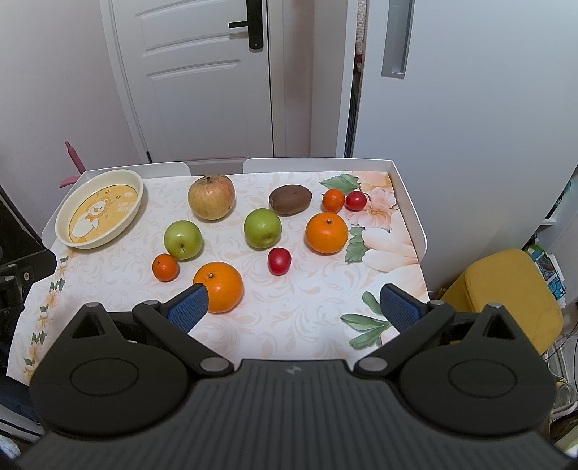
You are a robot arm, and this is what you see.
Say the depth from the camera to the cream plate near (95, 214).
42.1 cm
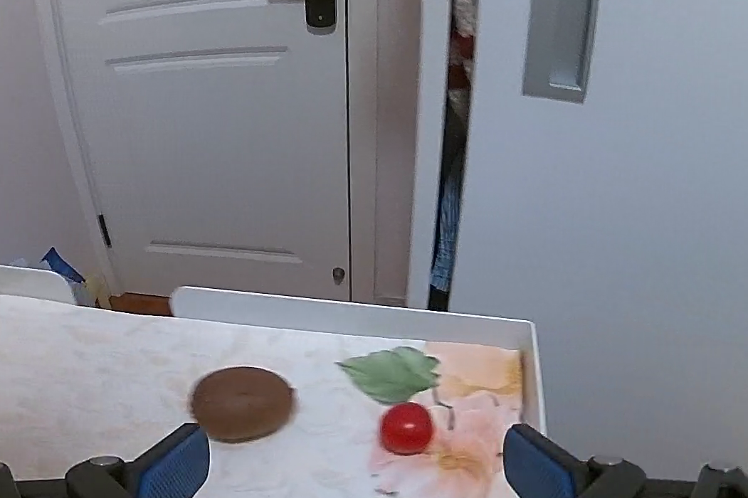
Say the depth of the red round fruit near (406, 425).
31.4 cm
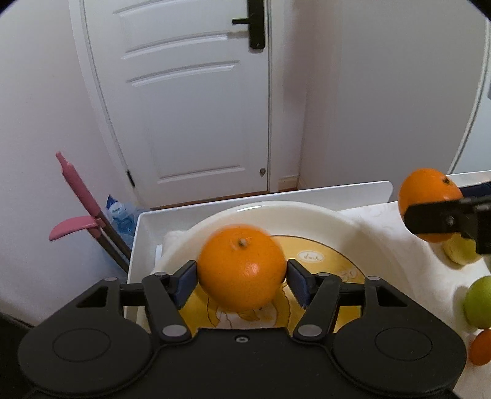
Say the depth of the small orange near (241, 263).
12.6 cm
